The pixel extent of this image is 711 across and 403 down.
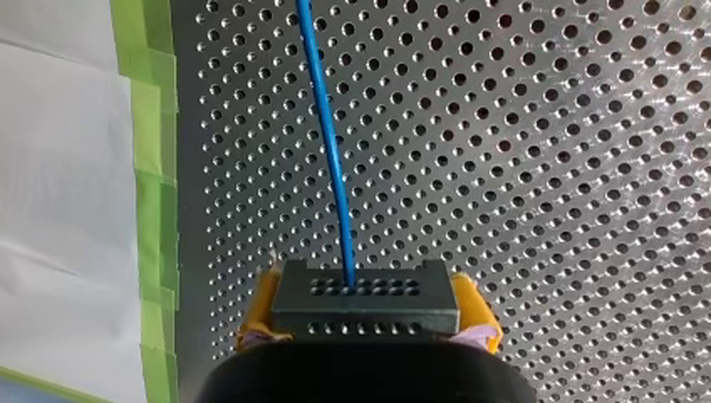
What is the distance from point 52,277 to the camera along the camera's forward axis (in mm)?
559

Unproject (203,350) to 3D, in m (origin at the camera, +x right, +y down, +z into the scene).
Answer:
(-0.165, 0.144, 0.542)

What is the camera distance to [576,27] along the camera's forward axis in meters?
0.31

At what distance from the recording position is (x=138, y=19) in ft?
1.24

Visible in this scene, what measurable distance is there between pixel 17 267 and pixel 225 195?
31.1 centimetres

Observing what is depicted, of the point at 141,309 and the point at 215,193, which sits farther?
the point at 141,309

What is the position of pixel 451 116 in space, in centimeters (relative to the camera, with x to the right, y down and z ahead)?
(6.7, -7.0, 35.6)

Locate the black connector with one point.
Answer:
[364,298]

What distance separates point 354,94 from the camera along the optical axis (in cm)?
36.6

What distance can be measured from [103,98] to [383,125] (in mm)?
238

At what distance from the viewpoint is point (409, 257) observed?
16.65 inches

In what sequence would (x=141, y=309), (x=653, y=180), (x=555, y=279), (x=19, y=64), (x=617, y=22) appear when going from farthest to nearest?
(x=141, y=309)
(x=19, y=64)
(x=555, y=279)
(x=653, y=180)
(x=617, y=22)

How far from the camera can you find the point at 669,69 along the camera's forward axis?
31.0 centimetres

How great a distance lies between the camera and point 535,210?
0.38m

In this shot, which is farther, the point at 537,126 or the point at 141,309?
the point at 141,309

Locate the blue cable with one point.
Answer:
(331, 141)

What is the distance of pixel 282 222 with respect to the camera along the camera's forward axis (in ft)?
1.43

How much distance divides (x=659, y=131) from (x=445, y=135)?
0.14 metres

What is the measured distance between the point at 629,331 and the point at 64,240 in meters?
0.54
